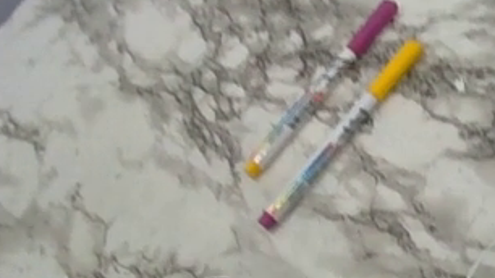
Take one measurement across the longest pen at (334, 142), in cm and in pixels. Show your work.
True span ≈ 14.1 cm
Endpoints: (264, 227), (417, 43)
Apparent span = √((417 - 264)² + (227 - 43)²) = 239 px
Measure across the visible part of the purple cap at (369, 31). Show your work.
True span ≈ 4.1 cm
Endpoints: (353, 52), (393, 2)
Apparent span = √((393 - 353)² + (52 - 2)²) = 64 px
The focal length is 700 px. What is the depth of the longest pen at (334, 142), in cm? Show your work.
Depth = focal length × true span / apparent span = 700 × 14.1 / 239 = 41.3 cm
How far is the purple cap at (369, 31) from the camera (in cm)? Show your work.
Depth = focal length × true span / apparent span = 700 × 4.1 / 64 = 44.8 cm
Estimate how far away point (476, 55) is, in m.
0.40
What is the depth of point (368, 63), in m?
0.44
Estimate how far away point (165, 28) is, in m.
0.55
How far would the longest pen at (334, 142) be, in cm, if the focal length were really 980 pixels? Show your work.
Depth = focal length × true span / apparent span = 980 × 14.1 / 239 = 57.8 cm
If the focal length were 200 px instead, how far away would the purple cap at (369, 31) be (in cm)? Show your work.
Depth = focal length × true span / apparent span = 200 × 4.1 / 64 = 12.8 cm
